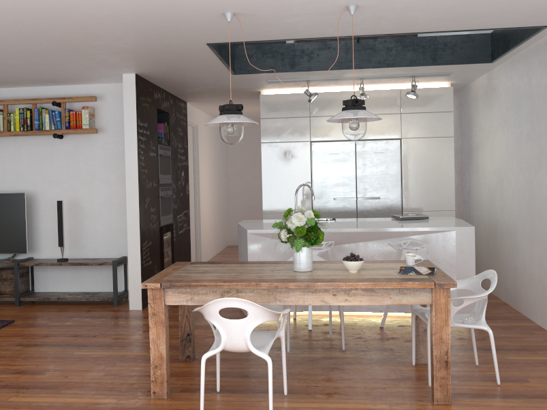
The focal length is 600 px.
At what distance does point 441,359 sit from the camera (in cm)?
365

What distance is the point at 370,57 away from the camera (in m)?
6.38

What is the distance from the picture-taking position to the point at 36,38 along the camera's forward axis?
182 inches

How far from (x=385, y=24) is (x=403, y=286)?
2.09 m

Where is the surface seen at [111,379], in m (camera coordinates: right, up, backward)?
(-1.12, -1.21, -4.16)

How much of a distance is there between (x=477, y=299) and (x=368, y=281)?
31.7 inches

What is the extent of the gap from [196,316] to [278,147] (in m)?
2.63

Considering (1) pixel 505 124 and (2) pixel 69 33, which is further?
(1) pixel 505 124

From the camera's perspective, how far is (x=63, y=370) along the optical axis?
4.39 meters

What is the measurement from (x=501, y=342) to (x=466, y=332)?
38cm

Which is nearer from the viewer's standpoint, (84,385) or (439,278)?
(439,278)

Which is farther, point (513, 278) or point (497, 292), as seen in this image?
point (497, 292)

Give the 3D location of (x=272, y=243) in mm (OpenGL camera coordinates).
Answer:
(-15, -374, -5890)

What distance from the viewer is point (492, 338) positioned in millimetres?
3958

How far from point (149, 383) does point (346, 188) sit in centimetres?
426

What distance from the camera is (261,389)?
3947 mm

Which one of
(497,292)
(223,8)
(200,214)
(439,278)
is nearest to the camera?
(439,278)

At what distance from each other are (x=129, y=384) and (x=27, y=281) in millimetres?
3518

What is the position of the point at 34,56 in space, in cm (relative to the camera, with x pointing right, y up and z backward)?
(-214, 133, -530)

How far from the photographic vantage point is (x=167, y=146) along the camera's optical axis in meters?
7.58

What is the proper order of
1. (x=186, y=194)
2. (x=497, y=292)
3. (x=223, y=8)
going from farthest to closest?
(x=186, y=194) > (x=497, y=292) > (x=223, y=8)

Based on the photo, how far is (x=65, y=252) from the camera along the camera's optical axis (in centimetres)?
700

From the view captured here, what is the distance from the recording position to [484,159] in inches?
281
